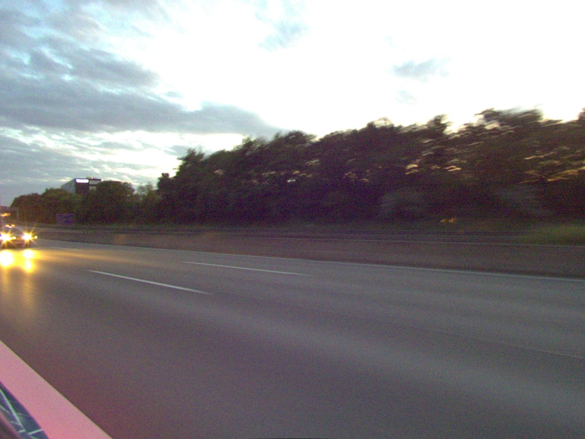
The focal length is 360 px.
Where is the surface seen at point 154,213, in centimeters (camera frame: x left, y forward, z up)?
(2991, 7890, 123)

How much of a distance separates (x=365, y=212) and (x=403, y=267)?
103 ft

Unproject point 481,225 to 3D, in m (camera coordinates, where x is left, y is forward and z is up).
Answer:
(-17.43, 33.51, -0.56)

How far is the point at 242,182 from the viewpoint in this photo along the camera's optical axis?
190ft

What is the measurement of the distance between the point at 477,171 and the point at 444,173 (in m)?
4.25

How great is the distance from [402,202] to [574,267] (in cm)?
3051

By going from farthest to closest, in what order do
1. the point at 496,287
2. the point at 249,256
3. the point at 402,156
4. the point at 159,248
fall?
the point at 402,156 → the point at 159,248 → the point at 249,256 → the point at 496,287

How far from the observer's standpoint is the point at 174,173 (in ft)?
256

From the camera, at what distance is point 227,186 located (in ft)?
234

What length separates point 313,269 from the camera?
12142 millimetres

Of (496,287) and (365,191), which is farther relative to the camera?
(365,191)

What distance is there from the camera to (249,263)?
14.2m

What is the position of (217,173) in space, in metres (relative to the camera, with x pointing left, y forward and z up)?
(14.09, 68.83, 8.51)

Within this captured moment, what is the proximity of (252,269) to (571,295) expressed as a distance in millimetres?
8474

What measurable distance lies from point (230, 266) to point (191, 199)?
60.5 meters

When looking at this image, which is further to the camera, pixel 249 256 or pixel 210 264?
pixel 249 256

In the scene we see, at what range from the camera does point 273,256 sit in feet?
56.6

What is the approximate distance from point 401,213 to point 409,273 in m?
30.6

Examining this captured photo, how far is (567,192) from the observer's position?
3088cm

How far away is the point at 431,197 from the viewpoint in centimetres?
3870

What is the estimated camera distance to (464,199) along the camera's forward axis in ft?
120

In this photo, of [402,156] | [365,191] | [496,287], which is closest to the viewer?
[496,287]

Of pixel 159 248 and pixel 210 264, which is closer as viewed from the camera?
pixel 210 264
